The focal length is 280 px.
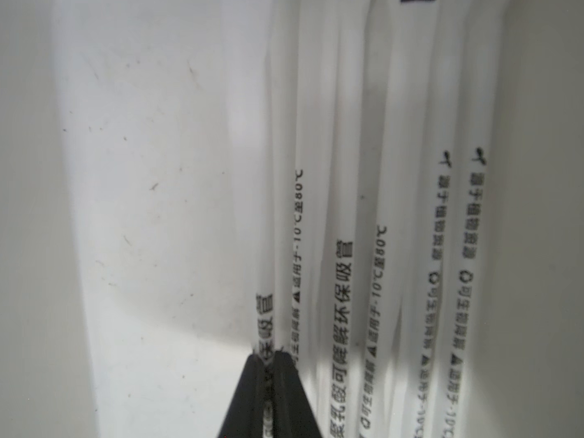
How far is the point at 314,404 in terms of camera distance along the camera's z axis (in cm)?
11.1

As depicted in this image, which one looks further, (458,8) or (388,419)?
(388,419)

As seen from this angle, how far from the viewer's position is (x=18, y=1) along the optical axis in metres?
0.091

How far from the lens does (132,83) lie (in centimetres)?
10.2

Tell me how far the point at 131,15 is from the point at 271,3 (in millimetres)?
55

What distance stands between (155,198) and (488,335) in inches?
5.14

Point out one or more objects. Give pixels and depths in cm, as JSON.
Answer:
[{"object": "single straw", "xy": [264, 314], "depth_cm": 9.0}]

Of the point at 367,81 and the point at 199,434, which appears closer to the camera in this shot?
the point at 367,81

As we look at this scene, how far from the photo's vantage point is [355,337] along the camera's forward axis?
0.344ft

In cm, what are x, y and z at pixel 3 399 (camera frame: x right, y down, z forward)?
(-11.1, 6.4, 9.8)

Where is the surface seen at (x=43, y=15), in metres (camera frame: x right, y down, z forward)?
(-0.098, -0.075, 0.099)

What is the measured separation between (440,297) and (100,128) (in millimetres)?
143

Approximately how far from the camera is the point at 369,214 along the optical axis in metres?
0.098

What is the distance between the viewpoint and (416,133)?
0.300ft

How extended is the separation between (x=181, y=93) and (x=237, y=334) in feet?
0.303

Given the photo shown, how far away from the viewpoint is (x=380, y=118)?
0.305ft

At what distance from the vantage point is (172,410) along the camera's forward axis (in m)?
0.128
